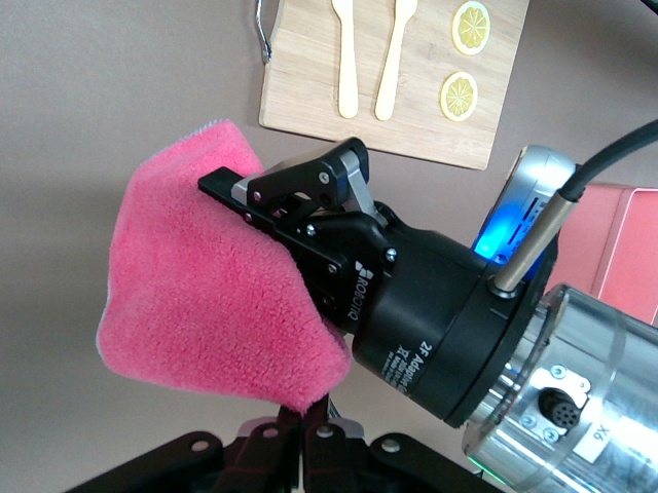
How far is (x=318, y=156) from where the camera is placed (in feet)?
0.584

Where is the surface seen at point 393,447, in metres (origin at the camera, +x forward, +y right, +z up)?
(0.108, 0.017, -0.054)

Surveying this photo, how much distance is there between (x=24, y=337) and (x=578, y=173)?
1.482 ft

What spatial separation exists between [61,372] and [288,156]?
1.048 ft

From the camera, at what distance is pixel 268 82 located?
1.296ft

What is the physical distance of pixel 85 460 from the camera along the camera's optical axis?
1.418 feet

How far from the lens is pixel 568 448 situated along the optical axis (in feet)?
0.532

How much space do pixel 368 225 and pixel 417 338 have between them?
0.057m

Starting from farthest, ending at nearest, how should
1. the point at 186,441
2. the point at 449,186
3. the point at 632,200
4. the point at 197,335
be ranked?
the point at 632,200 > the point at 449,186 > the point at 197,335 > the point at 186,441

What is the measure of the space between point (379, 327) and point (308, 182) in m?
0.076

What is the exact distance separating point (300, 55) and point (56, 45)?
0.210 metres

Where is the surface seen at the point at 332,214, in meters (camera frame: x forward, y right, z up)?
(0.223, 0.000, 0.021)

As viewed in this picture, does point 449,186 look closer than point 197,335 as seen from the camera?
No

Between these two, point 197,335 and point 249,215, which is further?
point 249,215

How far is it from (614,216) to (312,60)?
0.611 meters

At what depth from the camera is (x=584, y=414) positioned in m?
0.160

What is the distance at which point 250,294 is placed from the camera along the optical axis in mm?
192

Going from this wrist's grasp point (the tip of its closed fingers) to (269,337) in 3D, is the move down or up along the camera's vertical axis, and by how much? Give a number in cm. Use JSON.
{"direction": "up", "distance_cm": 2.5}

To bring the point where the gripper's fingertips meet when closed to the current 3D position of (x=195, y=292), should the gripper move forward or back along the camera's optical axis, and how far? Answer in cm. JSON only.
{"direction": "forward", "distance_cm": 4.1}

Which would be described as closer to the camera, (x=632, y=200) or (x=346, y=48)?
(x=346, y=48)

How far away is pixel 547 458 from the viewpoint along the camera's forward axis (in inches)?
6.54

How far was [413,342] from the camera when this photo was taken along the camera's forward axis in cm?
18.5

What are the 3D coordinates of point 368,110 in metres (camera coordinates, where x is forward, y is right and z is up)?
(0.459, 0.042, 0.162)

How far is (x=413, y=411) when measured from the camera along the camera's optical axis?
0.680 metres

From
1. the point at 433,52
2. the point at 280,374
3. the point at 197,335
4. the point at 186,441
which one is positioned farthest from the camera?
the point at 433,52

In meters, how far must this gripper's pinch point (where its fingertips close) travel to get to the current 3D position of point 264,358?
0.025

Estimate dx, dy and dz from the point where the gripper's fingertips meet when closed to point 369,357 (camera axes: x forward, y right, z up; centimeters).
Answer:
(3.4, 2.9, 0.9)
